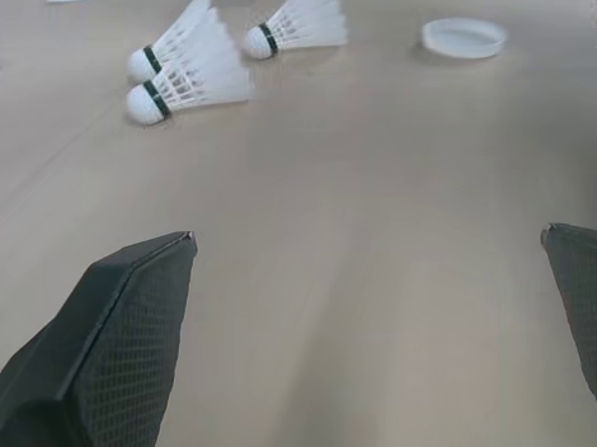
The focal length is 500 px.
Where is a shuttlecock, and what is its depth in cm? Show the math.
Location: (146, 60)
Opposite edges: (130, 76), (210, 5)
Span in the image = √((210 − 130)² + (76 − 5)²) = 107 px
Real span ≈ 8.1 cm
Depth = focal length × real span ÷ span in the image = 500 × 8.1 ÷ 107 = 37.9 cm
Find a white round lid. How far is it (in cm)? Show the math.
Location: (455, 37)
Opposite edges: (421, 34), (505, 42)
Span in the image = √((505 − 421)² + (42 − 34)²) = 84 px
Real span ≈ 6.8 cm
Depth = focal length × real span ÷ span in the image = 500 × 6.8 ÷ 84 = 40.5 cm
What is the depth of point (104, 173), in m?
0.287
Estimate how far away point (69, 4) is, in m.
0.564
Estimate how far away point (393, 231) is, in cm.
23.4
